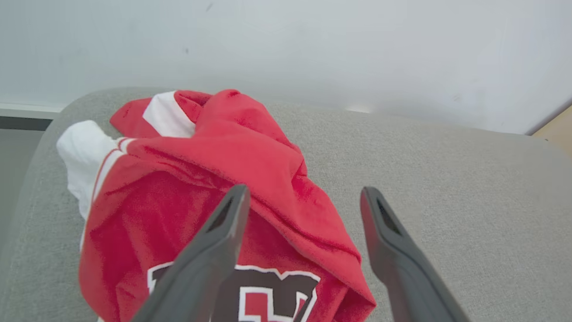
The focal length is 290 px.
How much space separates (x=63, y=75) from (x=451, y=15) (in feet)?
2.387

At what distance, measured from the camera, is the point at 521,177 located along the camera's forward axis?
0.404 m

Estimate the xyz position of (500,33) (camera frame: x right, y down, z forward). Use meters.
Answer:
(0.434, -0.261, 0.546)

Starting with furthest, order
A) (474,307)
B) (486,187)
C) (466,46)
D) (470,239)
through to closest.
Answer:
(466,46) → (486,187) → (470,239) → (474,307)

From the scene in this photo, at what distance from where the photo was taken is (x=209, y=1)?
476 mm

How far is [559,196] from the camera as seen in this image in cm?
39.8

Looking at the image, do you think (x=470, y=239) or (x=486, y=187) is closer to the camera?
(x=470, y=239)

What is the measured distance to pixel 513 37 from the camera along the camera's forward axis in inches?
21.79

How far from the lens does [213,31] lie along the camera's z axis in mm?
514

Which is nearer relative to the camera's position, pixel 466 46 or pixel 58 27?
pixel 58 27

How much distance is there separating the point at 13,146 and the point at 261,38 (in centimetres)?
55.7

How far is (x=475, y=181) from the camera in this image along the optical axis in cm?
37.7

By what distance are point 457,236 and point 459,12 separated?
1.430 ft

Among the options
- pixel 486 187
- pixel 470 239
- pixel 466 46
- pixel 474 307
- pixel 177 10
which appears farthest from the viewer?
pixel 466 46

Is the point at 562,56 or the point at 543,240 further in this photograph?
the point at 562,56

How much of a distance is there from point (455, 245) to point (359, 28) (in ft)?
1.361

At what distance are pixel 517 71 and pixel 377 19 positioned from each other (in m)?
0.390

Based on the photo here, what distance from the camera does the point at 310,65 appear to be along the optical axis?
0.582 metres

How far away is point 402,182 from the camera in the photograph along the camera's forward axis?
0.344 meters

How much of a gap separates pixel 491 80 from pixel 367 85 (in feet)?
1.002

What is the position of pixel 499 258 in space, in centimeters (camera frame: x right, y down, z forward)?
(24.5, 11.1, 29.8)

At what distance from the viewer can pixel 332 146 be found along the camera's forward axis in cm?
34.7

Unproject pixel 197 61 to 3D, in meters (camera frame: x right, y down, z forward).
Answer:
(-0.165, -0.185, 0.554)
